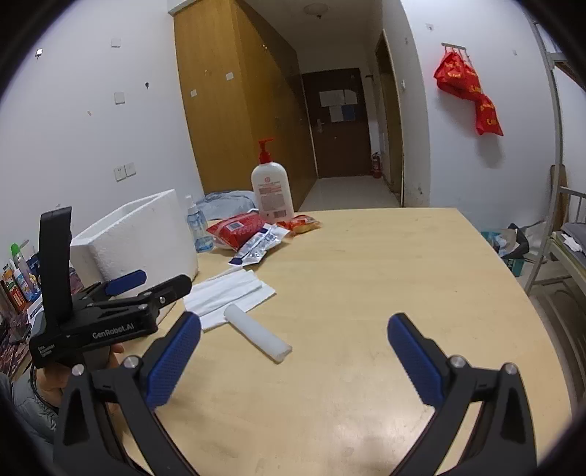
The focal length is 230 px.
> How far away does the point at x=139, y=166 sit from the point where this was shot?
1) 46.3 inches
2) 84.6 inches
1
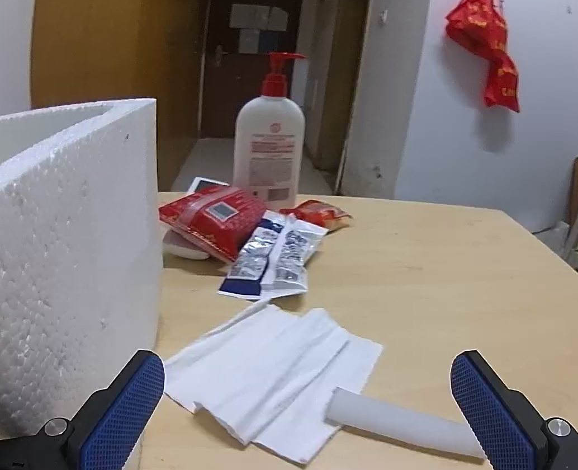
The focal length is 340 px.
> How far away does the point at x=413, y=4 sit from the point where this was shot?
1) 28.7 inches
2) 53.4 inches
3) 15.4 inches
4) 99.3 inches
2
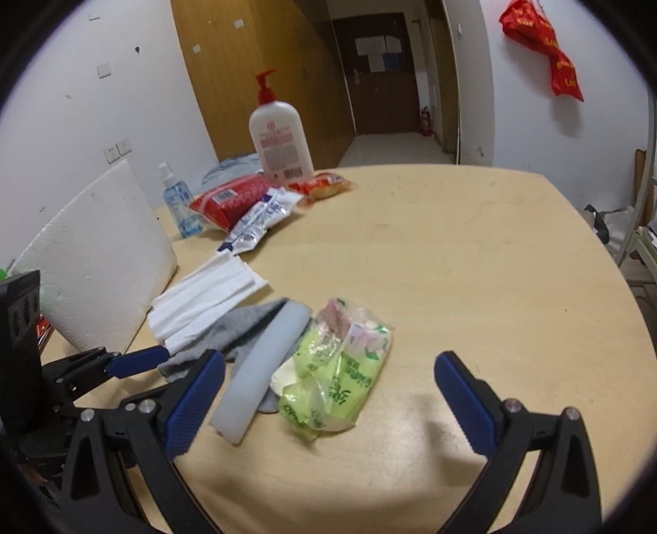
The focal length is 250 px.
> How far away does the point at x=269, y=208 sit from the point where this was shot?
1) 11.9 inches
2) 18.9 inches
1
